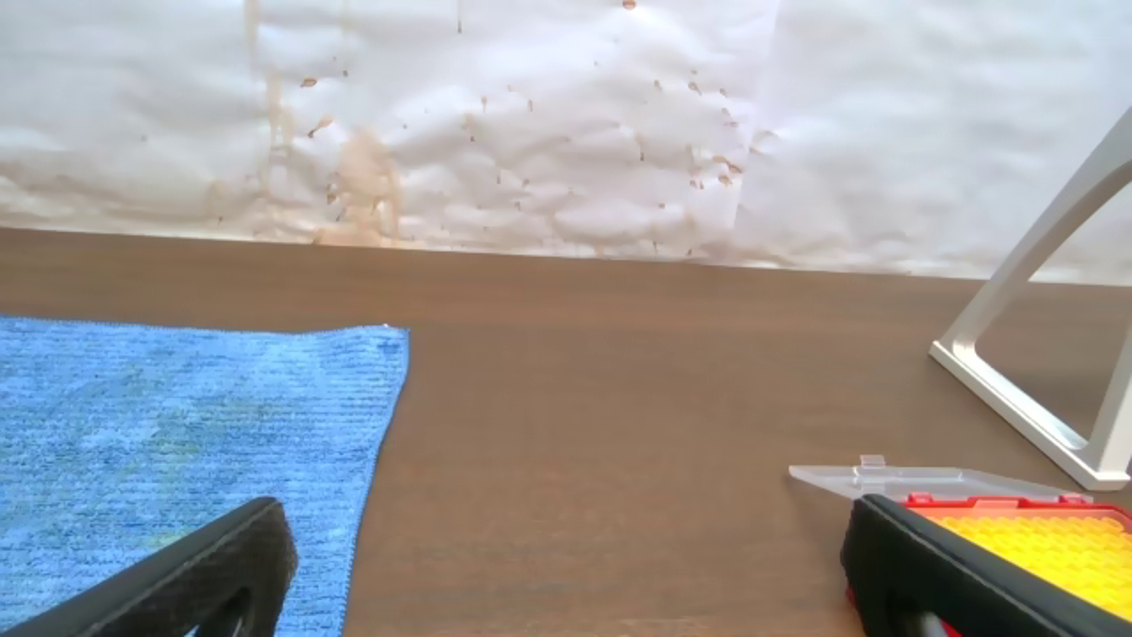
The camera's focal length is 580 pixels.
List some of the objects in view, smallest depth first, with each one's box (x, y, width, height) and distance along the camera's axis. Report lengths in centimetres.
- red and yellow plastic box: [906, 494, 226, 127]; 25.9 cm
- blue towel: [0, 317, 409, 320]; 32.4 cm
- white plastic stand: [930, 110, 202, 380]; 36.7 cm

